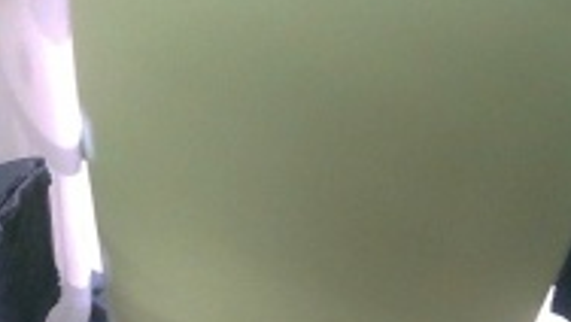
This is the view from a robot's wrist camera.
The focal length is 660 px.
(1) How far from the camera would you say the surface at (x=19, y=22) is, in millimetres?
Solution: 134 mm
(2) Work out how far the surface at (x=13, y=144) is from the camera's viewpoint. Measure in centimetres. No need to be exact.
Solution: 15 cm
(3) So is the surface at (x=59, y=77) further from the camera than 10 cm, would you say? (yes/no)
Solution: yes
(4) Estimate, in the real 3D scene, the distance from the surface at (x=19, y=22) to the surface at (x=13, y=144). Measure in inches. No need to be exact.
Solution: 1 in
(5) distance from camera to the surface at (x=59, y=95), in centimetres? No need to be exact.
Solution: 16 cm
